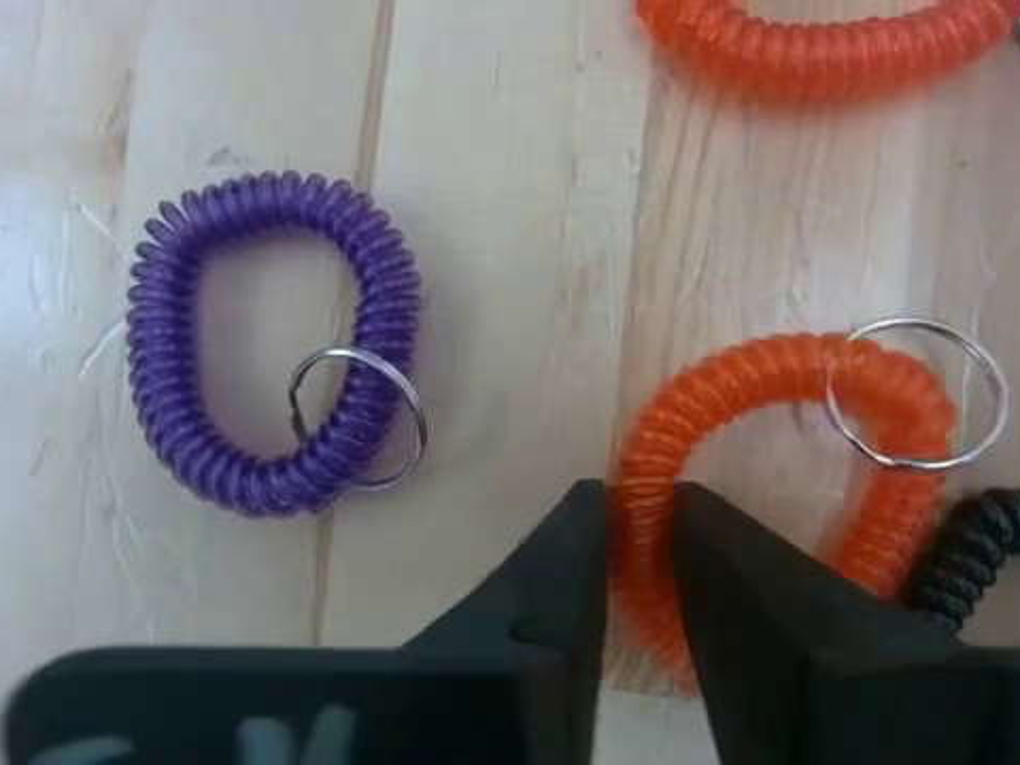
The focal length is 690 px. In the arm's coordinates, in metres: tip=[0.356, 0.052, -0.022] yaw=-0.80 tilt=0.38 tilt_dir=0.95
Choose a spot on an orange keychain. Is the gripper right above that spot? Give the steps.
Orange keychain: at (785, 460)
Spot straight below the gripper: (643, 502)
Gap right in the picture ≈ 0.022 m
Gap up in the picture ≈ 0.007 m
Picture right, in the arm's axes = (cos(yaw), sin(yaw)) = (cos(-0.80), sin(-0.80)) = (0.697, -0.717)
Picture up, in the arm's axes = (-sin(yaw), cos(yaw)) = (0.717, 0.697)
Move = gap right × picture right + gap up × picture up = 0.022 × (0.697, -0.717) + 0.007 × (0.717, 0.697) = (0.020, -0.011) m
Goal = tip + move = (0.356, 0.052) + (0.020, -0.011) = (0.376, 0.041) m
Length of the move = √(0.020² + (-0.011)²) = 0.023 m
Lined up (within 0.02 m)? 0.023 ≥ 0.02, so no
